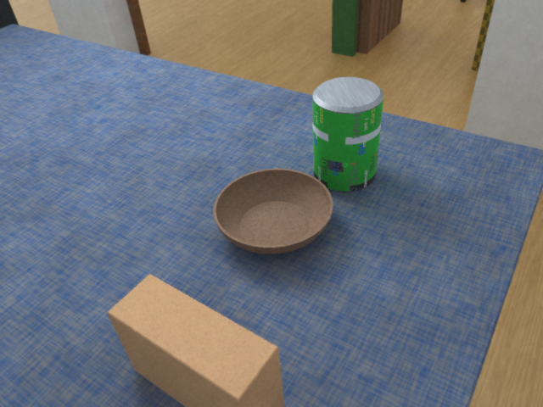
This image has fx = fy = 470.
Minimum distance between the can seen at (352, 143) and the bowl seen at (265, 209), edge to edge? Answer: ~2.0 cm.
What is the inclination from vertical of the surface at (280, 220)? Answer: ~90°.
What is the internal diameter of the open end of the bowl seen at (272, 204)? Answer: ~11.8 cm.
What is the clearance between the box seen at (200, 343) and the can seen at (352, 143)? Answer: ~23.7 cm.
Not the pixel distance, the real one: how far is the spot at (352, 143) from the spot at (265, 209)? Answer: ~11.8 cm.
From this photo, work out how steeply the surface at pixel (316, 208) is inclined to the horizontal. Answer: ~42°.
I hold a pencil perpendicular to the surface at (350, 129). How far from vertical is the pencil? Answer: ~90°.
